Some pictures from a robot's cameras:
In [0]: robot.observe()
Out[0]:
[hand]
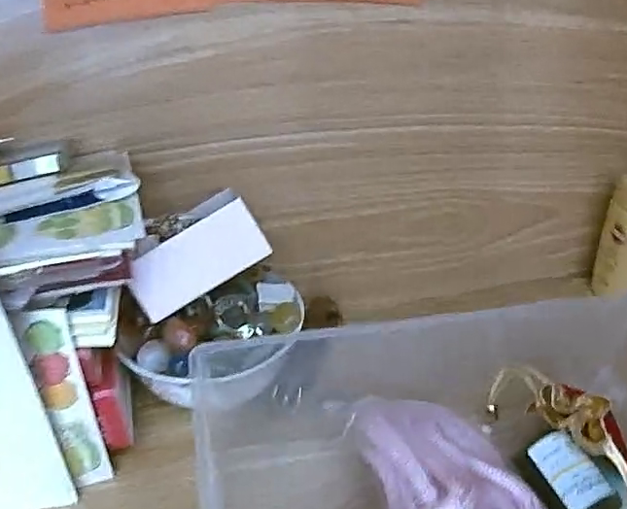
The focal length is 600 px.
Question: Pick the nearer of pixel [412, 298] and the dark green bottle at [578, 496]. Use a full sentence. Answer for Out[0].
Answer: For pixel [412, 298] versus the dark green bottle at [578, 496], closer to the camera is the dark green bottle at [578, 496].

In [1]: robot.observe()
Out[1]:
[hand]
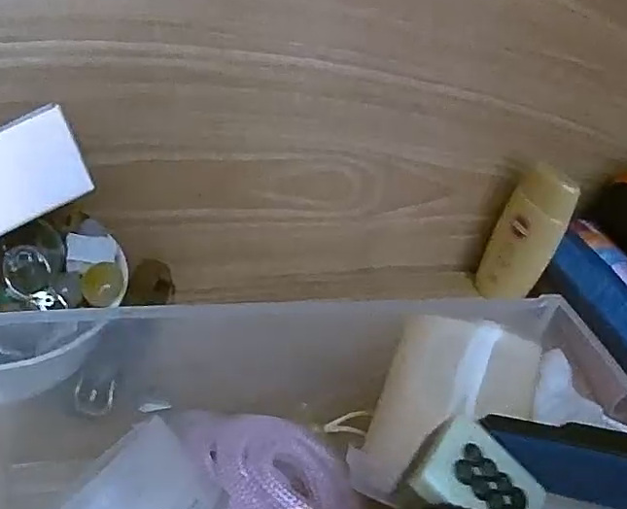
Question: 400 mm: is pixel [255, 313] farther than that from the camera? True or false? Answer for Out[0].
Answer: false

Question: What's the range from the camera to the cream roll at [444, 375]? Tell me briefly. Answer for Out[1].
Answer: The cream roll at [444, 375] sits 188 mm from the camera.

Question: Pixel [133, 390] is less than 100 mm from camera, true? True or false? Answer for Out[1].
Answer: false

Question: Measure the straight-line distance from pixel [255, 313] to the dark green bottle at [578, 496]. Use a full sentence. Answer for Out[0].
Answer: The direct distance between pixel [255, 313] and the dark green bottle at [578, 496] works out to 191 mm.

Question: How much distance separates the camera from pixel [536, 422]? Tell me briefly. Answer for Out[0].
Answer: From the lens, pixel [536, 422] is about 274 mm away.

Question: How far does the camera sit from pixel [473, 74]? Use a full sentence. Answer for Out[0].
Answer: The estimated depth of pixel [473, 74] from the camera is 366 mm.

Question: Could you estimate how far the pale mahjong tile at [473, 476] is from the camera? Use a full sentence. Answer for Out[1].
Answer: The photo places the pale mahjong tile at [473, 476] at a depth of 128 mm.

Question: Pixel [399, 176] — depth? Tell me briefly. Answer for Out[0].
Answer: The distance between the lens and pixel [399, 176] is 387 mm.

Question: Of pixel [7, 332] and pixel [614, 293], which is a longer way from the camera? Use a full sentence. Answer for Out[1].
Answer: From the camera's viewpoint, the farther of pixel [7, 332] and pixel [614, 293] is pixel [614, 293].

